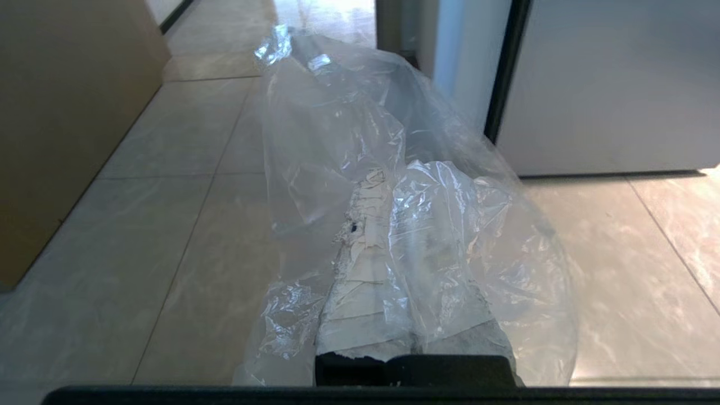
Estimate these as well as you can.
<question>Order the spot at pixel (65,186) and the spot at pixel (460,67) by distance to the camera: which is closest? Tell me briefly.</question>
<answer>Going with the spot at pixel (460,67).</answer>
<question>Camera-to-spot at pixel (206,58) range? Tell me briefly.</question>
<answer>Estimated at 1717 mm.</answer>
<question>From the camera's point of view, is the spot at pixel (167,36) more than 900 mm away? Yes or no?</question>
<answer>Yes</answer>
